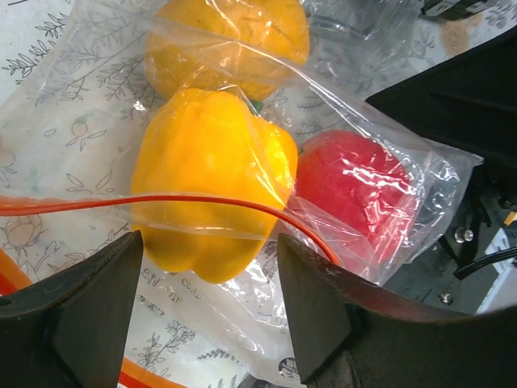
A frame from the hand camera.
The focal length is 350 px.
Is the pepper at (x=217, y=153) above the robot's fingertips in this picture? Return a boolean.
true
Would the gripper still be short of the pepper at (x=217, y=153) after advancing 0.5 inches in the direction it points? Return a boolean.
true
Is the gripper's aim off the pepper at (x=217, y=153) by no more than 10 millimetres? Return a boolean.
false
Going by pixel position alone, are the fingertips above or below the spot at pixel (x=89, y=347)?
above
